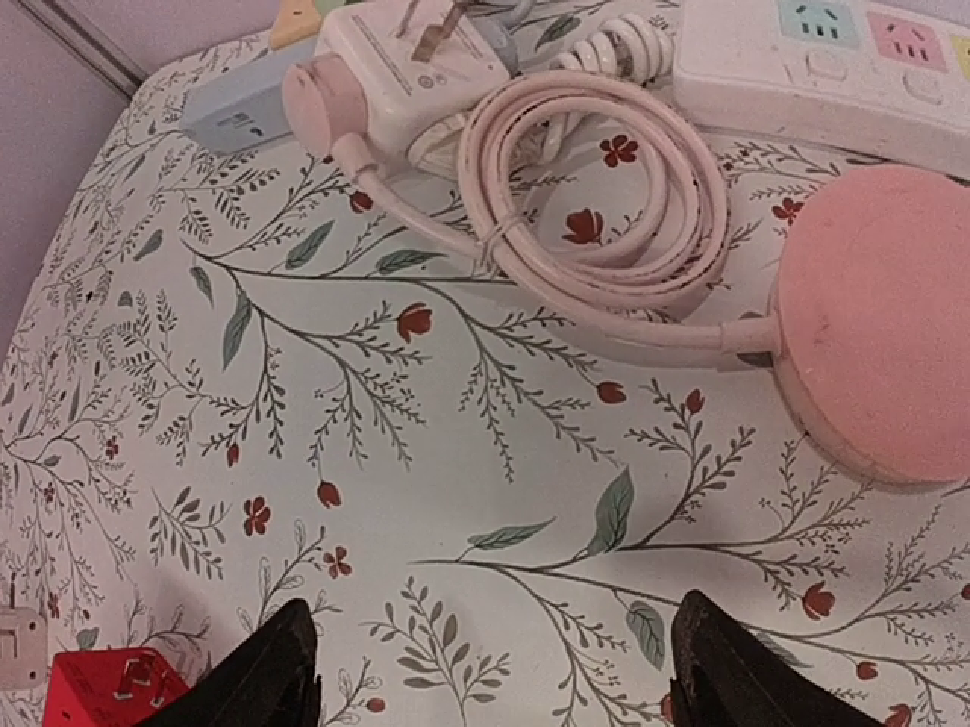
the pink socket near (873, 283) sideways correction	11.1 centimeters to the right
offset from gripper axis to the long white power strip	13.8 centimeters to the right, then 12.6 centimeters up
forward end effector travel left to the pink socket near (873, 283)	5.5 centimeters
jaw tips to the long white power strip forward along the gripper's pointing direction	10.9 centimeters
the pink socket near (873, 283) vertical offset from gripper line, tool frame	5.7 centimeters up
